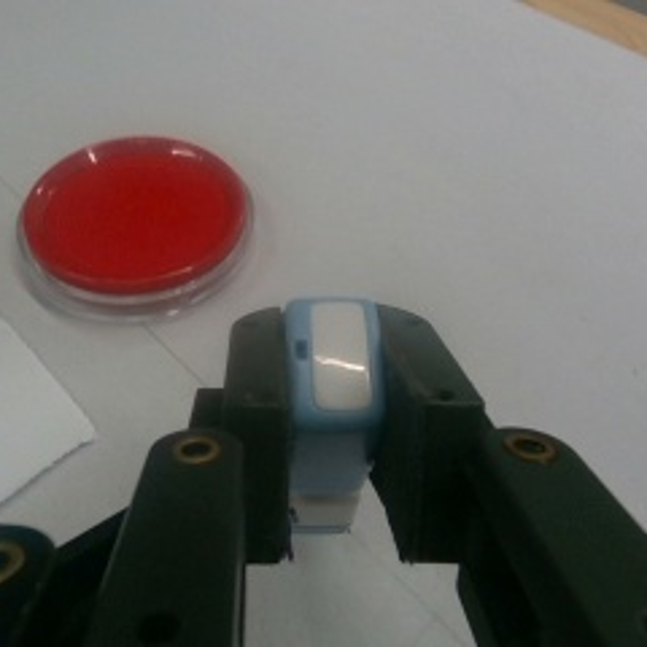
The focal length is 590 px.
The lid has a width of 7.6 centimetres.
